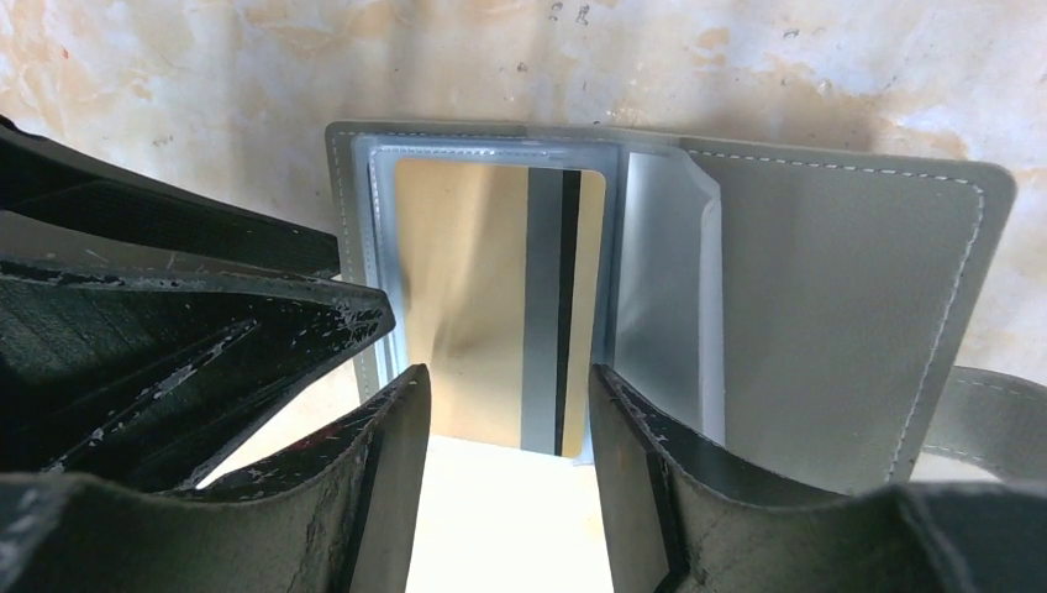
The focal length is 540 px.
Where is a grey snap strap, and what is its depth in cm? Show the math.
Position in the image: (987, 431)
Opposite edges: (983, 468), (1012, 376)
Apparent size = sqrt((1012 - 983)^2 + (468 - 376)^2) = 96 px
Real size: about 2.5 cm
Depth = focal length * real size / apparent size = 540 * 2.5 / 96 = 14.1 cm
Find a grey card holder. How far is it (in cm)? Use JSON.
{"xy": [856, 235], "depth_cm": 11.4}
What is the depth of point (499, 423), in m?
0.160
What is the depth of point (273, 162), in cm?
16.6
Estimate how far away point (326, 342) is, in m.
0.133
